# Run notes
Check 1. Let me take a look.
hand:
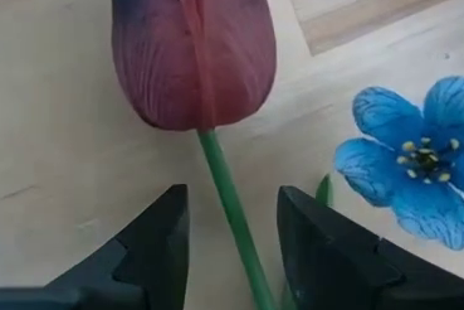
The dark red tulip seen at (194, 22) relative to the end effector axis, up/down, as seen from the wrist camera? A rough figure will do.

up: 5 centimetres

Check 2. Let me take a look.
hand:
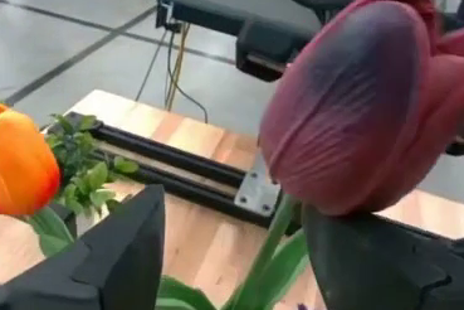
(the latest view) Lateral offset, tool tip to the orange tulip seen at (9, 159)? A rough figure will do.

left: 8 centimetres

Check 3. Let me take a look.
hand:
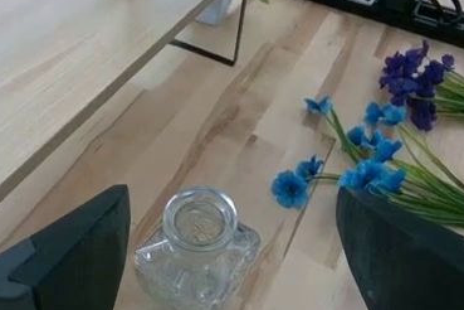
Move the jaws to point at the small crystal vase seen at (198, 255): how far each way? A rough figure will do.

left: 1 centimetre and down: 10 centimetres

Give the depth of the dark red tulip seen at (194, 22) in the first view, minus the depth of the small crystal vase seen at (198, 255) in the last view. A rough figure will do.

-17 centimetres

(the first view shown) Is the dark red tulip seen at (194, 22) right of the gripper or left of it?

left

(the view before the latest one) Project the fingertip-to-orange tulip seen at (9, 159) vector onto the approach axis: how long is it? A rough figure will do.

about 4 centimetres

